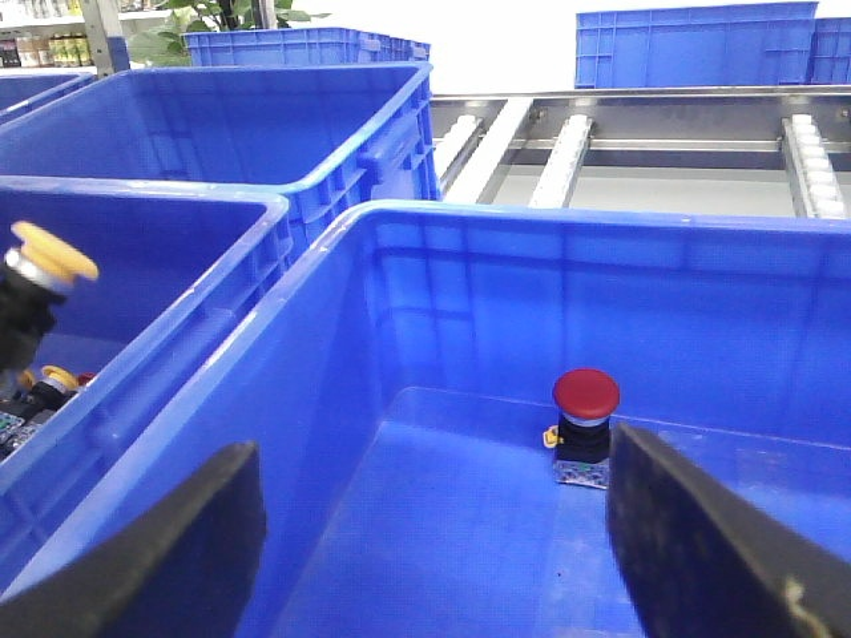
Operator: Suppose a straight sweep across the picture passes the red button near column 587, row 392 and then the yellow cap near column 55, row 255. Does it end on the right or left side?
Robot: left
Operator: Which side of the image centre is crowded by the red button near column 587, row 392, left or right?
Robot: right
